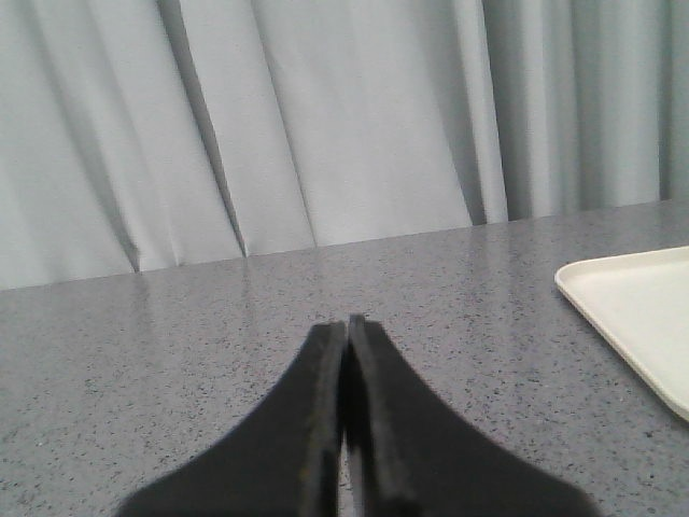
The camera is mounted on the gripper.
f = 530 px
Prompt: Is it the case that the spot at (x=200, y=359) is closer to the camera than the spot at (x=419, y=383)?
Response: no

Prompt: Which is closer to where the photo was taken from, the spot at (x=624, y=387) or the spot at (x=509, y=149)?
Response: the spot at (x=624, y=387)

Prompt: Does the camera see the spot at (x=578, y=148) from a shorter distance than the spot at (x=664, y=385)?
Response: no

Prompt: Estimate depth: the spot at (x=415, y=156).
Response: 61.6 centimeters

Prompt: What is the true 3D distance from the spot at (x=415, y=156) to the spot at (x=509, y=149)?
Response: 12.1 centimeters

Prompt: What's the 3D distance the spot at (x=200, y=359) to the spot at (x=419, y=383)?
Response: 34.4 centimeters

